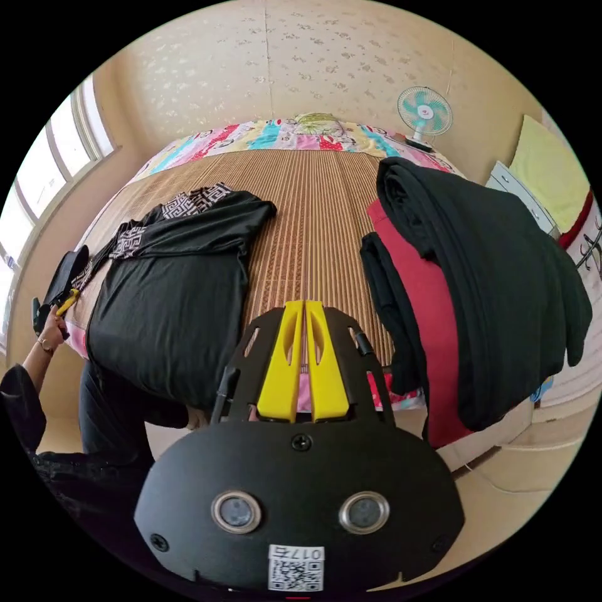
In terms of depth, which comes first from the camera: point (x=333, y=171) or point (x=366, y=305)? Point (x=366, y=305)
So how far is point (x=279, y=275) from point (x=357, y=184)? 43.8 cm
What's the distance to point (x=345, y=186) from the camera position? 47.4 cm
how far away is point (x=357, y=184) from the camera in this shot 48.5 cm
What is the distance between point (x=375, y=274) and point (x=239, y=313), measured point to point? 24.4 cm
